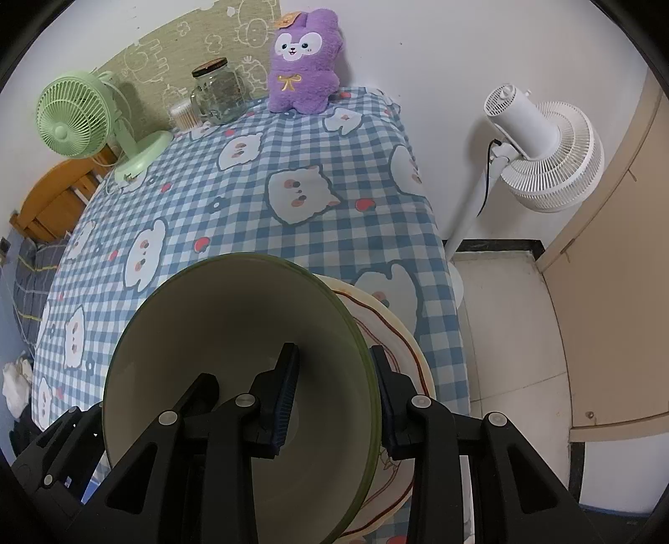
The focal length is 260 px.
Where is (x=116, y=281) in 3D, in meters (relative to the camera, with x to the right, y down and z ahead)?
(-0.301, -0.008, 0.267)

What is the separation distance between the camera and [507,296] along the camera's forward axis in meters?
0.948

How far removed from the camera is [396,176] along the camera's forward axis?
0.287 m

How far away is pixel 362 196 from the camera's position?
0.913 ft

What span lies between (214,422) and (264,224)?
240 mm

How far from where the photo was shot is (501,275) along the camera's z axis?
99.3 centimetres

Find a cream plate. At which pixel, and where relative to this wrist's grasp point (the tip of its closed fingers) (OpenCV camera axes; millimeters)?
[402, 347], offset (41, 0, 20)

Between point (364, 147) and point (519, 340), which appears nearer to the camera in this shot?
point (364, 147)

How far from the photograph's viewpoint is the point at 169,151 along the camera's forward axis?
15.67 inches

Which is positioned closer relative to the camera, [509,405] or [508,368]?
[509,405]

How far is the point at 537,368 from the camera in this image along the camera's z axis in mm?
796

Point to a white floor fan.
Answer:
(540, 147)

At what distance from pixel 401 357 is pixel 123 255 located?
1.265ft

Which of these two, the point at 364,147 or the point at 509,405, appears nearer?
the point at 364,147

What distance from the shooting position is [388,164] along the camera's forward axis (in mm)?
298

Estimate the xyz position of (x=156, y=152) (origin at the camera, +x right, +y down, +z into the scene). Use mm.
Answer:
(-375, -286, 398)

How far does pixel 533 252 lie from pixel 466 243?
17.44 inches

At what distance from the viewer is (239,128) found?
38.8cm

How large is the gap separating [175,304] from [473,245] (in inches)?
45.42
